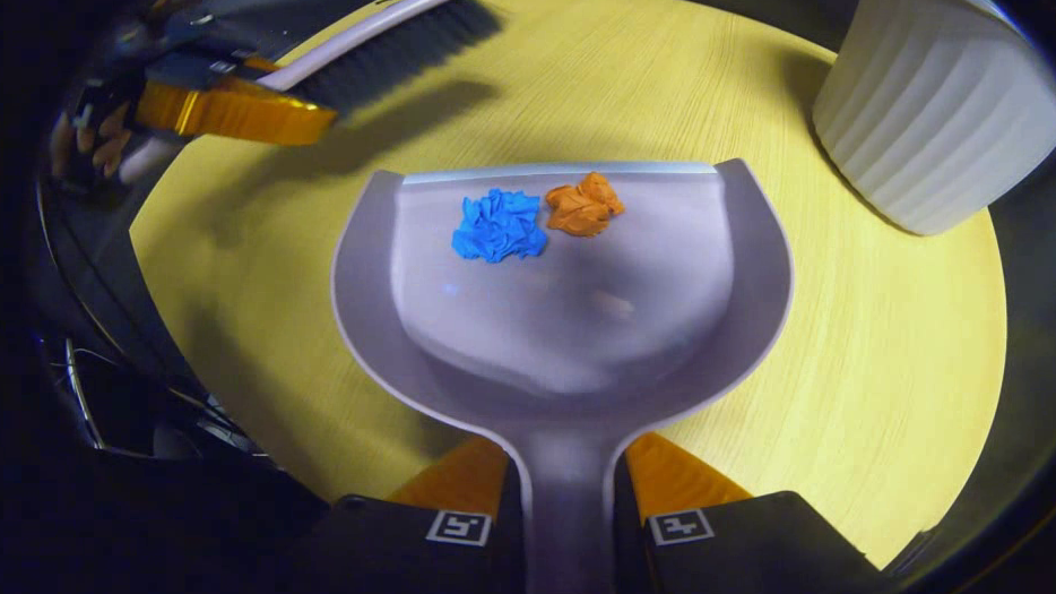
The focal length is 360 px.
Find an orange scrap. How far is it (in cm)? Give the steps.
Position in the image: (582, 204)
Opposite edges: (546, 224), (616, 194)
Size in the image = √((616 − 546)² + (224 − 194)²) = 76 px
Real size ≈ 3.6 cm
Depth = focal length × real size / size in the image = 360 × 3.6 / 76 = 17.1 cm
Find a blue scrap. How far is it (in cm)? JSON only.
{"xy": [501, 225], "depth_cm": 16.4}
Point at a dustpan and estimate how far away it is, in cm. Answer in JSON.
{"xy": [565, 290], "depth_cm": 15.5}
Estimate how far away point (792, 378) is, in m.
0.143
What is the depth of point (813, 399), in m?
0.137
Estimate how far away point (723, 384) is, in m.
0.104
